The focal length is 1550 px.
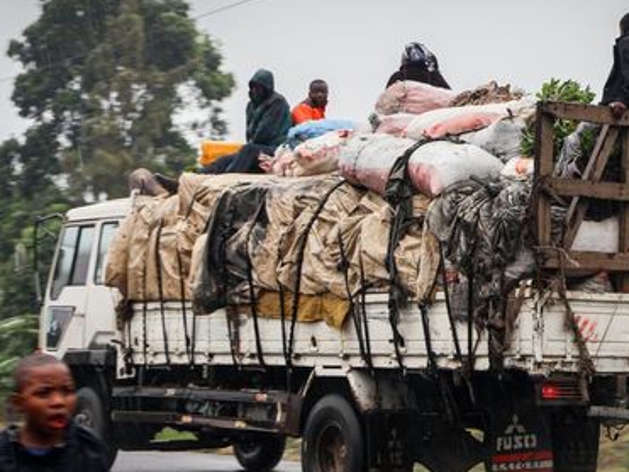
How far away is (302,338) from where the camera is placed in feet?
37.1

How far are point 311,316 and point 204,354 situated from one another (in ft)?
4.95

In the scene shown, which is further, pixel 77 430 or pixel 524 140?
pixel 524 140

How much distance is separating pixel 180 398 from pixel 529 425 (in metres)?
3.77

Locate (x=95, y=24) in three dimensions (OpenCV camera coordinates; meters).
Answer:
(-5.05, -4.88, 36.15)

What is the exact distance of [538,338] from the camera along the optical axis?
9079 mm

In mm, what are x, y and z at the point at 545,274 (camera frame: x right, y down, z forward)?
(1375, 228, 9219)

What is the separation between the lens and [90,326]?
14145 mm

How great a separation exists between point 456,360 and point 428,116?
2.25 m

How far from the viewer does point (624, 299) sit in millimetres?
9418

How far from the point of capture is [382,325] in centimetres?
1034

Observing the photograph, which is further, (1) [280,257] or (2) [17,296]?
(2) [17,296]

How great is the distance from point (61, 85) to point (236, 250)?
78.3 feet

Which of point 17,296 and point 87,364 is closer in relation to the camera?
point 87,364

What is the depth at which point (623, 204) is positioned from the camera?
9.67 m

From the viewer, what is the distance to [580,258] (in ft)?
30.7

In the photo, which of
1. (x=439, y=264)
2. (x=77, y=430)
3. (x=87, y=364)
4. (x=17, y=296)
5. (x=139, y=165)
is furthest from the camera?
(x=139, y=165)

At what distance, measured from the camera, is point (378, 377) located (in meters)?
10.6

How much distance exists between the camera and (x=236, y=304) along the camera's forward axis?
12.0 meters

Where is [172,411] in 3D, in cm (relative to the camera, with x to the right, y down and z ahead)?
(-118, 146, 1297)

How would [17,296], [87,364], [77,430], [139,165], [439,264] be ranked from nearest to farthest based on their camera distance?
[77,430] < [439,264] < [87,364] < [17,296] < [139,165]

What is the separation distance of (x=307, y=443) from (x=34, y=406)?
22.6ft

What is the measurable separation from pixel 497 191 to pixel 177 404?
427cm
